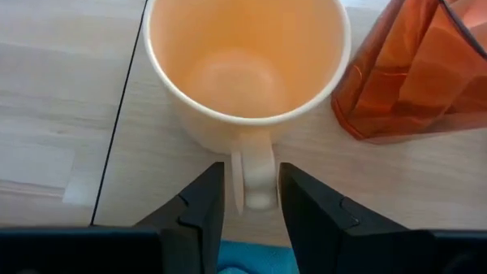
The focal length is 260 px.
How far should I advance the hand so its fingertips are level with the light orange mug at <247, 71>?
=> around 0.078m
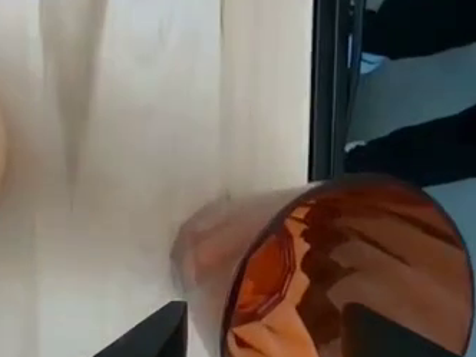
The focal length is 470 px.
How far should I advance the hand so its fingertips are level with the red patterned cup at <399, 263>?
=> around 0.068m
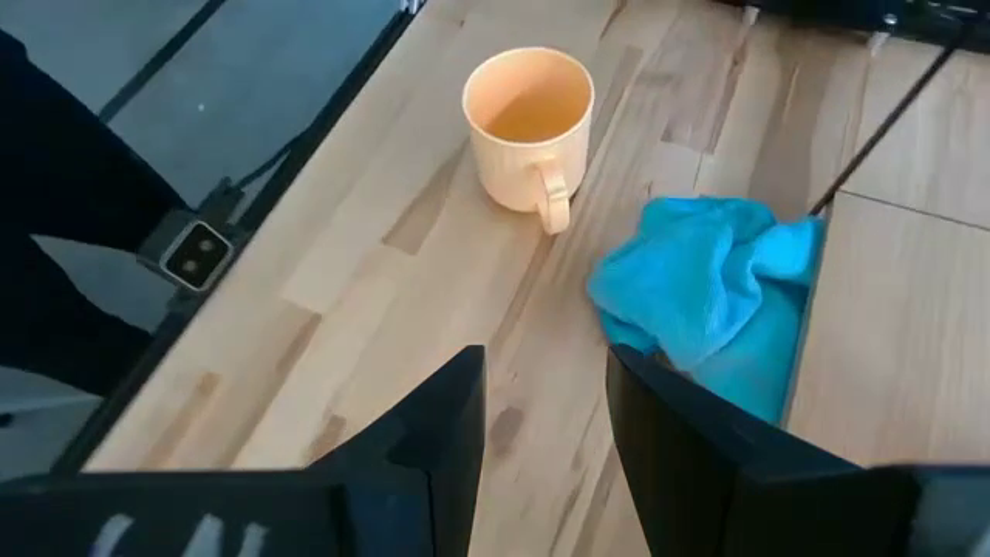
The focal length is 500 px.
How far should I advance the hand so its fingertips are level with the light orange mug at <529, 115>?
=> around 0.295m
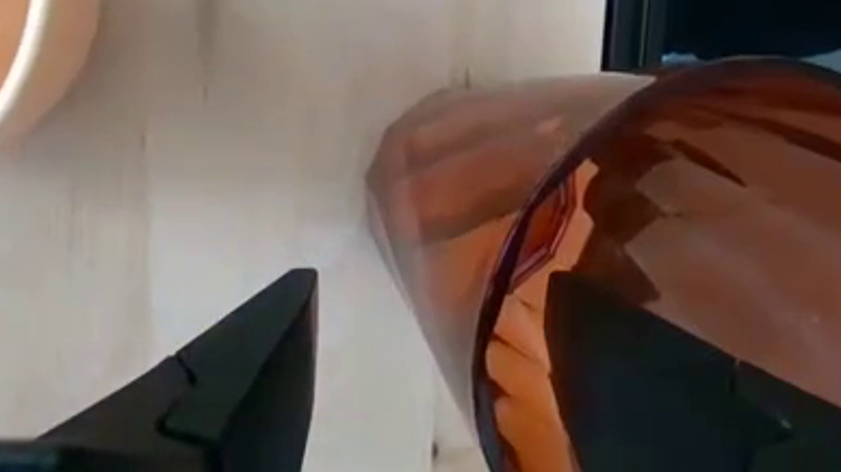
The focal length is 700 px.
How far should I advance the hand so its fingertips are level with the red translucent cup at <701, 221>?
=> around 0.049m
